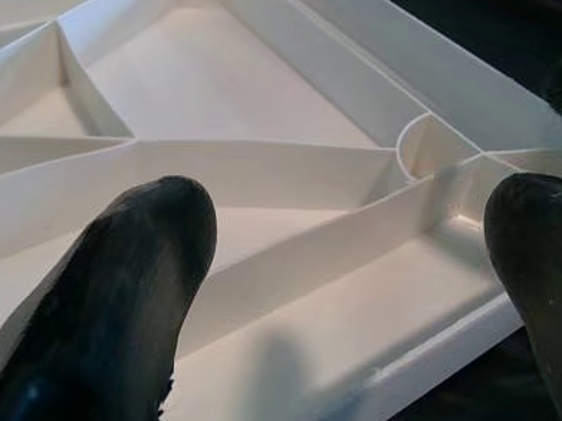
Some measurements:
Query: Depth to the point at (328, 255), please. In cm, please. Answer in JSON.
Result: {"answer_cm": 19.8}
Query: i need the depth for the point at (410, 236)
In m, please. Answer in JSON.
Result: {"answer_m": 0.221}
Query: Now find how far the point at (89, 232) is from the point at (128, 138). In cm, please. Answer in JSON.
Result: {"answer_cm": 15.3}
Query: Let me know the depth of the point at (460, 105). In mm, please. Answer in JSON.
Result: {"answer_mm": 270}
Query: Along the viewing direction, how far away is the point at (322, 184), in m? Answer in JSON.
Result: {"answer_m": 0.230}
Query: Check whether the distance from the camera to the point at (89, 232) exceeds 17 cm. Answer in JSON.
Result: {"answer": false}
